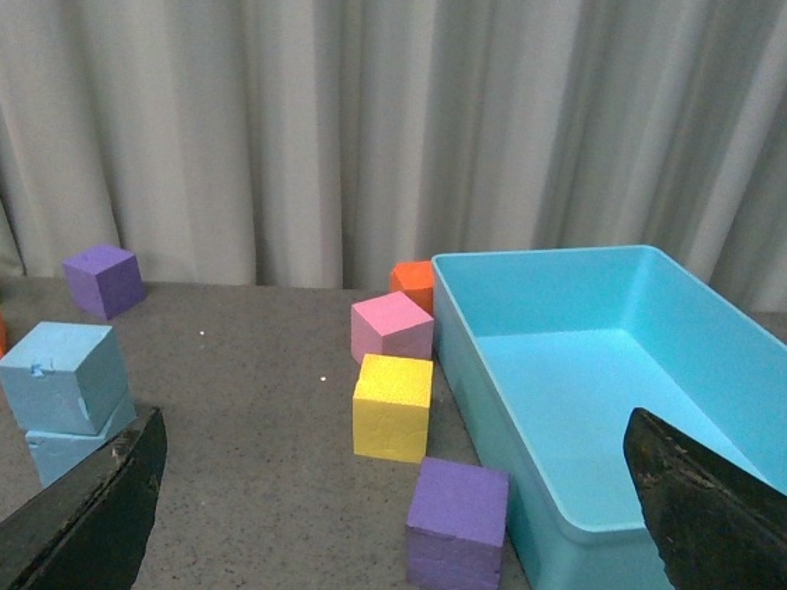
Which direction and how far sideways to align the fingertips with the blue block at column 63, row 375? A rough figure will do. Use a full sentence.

The TCP must translate sideways to align with the blue block at column 63, row 375, by 192 mm left.

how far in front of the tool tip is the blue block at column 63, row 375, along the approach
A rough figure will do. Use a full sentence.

To be level with the blue block at column 63, row 375, the gripper must still advance 219 mm.

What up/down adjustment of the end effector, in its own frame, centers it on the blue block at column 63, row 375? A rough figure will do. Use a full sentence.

For the arm to point straight at the blue block at column 63, row 375, its up/down shift in gripper coordinates is 162 mm down.

